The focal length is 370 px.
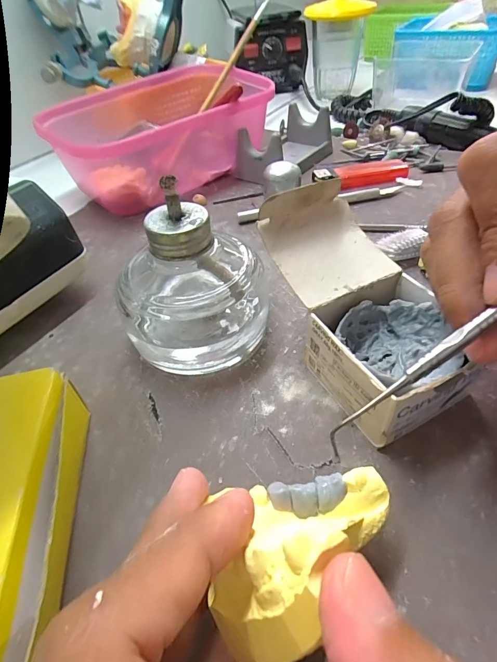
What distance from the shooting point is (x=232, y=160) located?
1.174 ft

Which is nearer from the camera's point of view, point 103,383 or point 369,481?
point 369,481

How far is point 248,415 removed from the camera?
0.17 meters

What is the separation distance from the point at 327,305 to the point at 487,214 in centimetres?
6.8

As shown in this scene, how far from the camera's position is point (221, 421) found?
16.8 centimetres

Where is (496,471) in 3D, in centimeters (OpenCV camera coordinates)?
(9.5, 5.4, 14.3)

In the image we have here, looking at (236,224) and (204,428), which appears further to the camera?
(236,224)

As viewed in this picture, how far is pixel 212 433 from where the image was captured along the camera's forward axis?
0.538 ft

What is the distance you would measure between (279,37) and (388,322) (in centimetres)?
51.3

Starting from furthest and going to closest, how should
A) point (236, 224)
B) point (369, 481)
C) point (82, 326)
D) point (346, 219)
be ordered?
1. point (236, 224)
2. point (82, 326)
3. point (346, 219)
4. point (369, 481)

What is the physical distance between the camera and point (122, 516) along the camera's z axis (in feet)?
0.47

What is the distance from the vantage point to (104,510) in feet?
0.47

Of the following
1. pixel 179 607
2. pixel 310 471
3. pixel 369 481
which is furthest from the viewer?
pixel 310 471

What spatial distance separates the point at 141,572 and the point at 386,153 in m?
0.38

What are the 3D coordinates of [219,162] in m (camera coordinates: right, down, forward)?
(-0.028, -0.162, 0.359)

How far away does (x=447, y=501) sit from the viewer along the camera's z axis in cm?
13.7

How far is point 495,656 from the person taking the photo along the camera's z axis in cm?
10.6

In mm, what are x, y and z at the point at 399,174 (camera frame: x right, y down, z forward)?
(128, -134, 318)

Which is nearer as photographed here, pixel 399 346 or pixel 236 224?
pixel 399 346

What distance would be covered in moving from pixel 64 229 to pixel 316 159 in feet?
0.80

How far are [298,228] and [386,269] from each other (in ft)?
0.15

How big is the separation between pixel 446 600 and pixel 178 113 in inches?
17.30

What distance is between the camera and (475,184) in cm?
11.3
